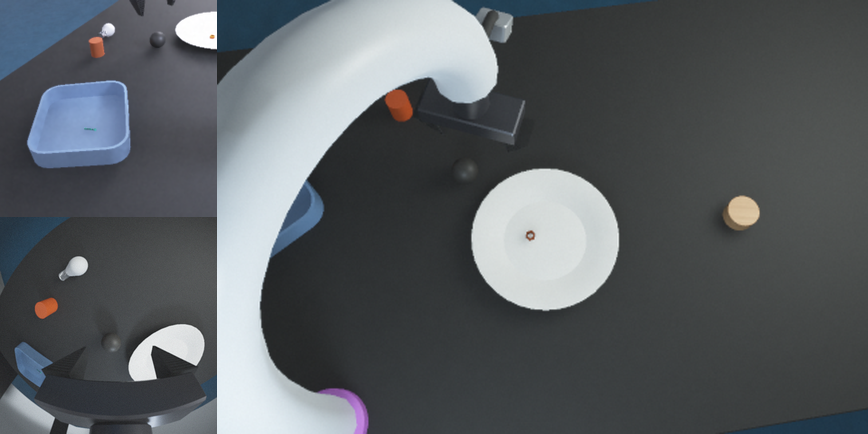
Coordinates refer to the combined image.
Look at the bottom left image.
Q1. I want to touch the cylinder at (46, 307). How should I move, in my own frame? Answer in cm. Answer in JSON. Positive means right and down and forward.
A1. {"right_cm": -13.3, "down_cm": -5.2, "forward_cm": 4.7}

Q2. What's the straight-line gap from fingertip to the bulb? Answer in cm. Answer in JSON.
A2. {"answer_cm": 14.3}

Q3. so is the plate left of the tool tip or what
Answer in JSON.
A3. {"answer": false}

